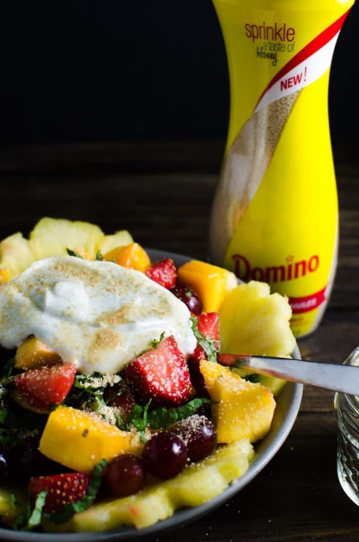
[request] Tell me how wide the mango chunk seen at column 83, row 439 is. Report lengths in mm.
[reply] Probably around 23 mm.
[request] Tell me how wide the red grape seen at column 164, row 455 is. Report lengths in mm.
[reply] Probably around 18 mm.
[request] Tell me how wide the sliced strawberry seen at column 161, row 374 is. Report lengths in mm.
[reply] Probably around 25 mm.
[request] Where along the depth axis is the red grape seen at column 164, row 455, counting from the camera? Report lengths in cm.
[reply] 43.1 cm, roughly.
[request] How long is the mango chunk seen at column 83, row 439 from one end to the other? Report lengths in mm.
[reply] I'd guess 39 mm.
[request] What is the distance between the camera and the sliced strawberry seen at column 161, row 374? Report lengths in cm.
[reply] I'd say 46.7 cm.
